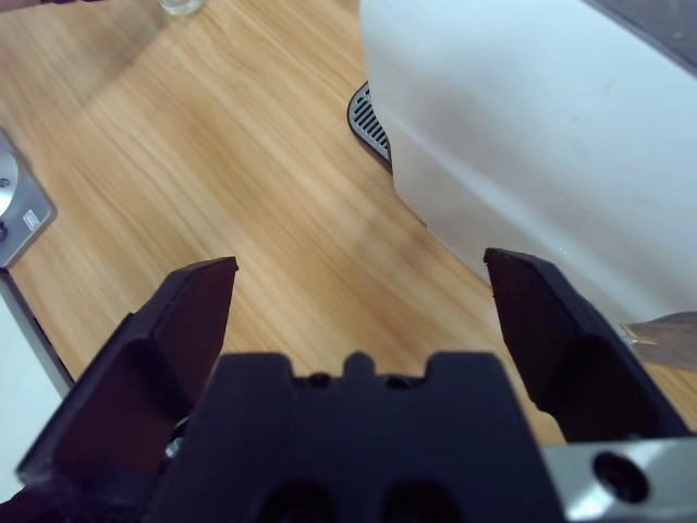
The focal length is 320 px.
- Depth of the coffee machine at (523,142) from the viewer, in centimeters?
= 12.9
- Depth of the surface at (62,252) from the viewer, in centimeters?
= 36.9
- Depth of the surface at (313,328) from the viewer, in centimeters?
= 31.4
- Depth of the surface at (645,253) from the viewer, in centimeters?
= 12.2
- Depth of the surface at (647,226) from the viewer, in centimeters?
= 11.4
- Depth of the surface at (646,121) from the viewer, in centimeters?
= 9.6
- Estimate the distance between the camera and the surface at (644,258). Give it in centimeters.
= 12.4
